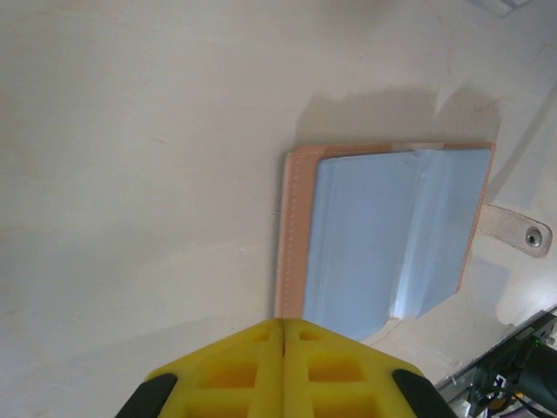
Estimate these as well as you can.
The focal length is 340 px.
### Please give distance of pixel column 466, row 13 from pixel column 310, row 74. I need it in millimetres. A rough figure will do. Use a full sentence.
distance from pixel column 466, row 13 to pixel column 310, row 74 is roughly 101 millimeters

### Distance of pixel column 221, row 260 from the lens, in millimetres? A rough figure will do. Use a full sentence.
Pixel column 221, row 260 lies at roughly 122 millimeters from the camera.

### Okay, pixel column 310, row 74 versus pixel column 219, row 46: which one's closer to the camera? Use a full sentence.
Looking at pixel column 310, row 74 and pixel column 219, row 46, the camera sits closer to pixel column 219, row 46.

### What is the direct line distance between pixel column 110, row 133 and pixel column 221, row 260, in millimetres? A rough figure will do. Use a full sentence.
The 3D distance between pixel column 110, row 133 and pixel column 221, row 260 comes to 55 millimeters.

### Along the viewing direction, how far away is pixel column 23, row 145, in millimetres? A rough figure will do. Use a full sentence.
In camera coordinates, pixel column 23, row 145 has a depth of 80 millimeters.

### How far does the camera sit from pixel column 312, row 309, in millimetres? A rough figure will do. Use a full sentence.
Measured from the camera, pixel column 312, row 309 is 145 millimeters away.

